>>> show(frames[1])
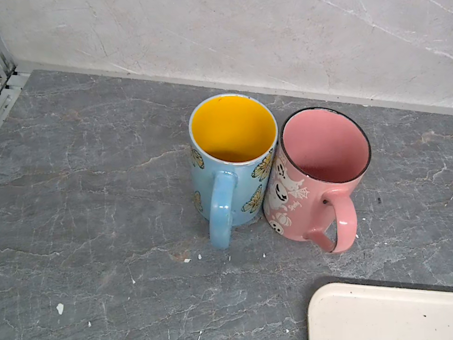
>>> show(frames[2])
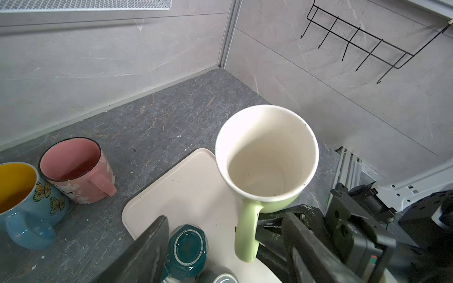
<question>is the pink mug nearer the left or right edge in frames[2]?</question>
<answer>left</answer>
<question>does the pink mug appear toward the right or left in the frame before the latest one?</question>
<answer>right</answer>
